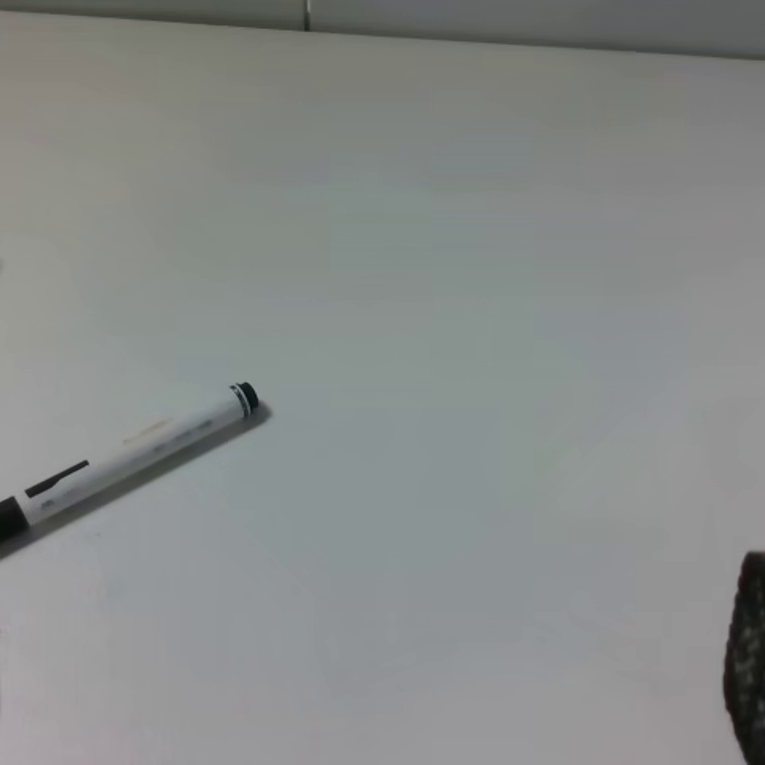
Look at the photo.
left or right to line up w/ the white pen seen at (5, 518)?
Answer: Left.
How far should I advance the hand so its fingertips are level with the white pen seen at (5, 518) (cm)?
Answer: About 25 cm.
